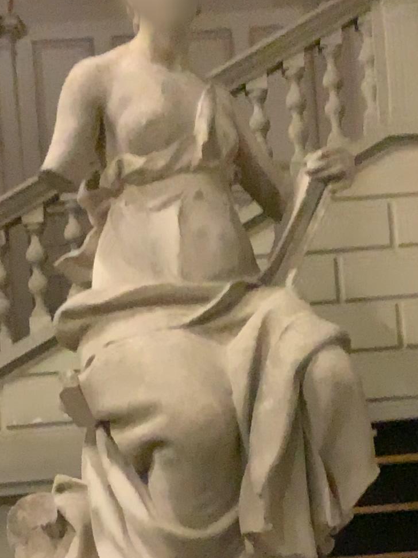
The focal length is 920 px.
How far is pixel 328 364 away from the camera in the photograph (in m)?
3.19

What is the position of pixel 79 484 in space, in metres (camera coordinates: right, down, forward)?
(-0.53, 0.83, 3.67)

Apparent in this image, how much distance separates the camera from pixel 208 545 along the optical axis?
10.4 ft

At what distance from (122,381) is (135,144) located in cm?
102

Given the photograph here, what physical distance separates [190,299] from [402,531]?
1.98m

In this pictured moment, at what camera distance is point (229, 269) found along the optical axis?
3720 mm

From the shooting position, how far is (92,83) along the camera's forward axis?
12.6ft

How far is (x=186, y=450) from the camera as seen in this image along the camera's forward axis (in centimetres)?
309

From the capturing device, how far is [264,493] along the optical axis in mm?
3100

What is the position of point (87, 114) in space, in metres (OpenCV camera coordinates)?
(-0.49, -0.66, 3.79)

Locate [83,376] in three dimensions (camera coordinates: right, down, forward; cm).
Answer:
(-46, 36, 339)

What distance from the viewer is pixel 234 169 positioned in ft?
13.6

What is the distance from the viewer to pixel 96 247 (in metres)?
3.73

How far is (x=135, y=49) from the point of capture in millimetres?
3949
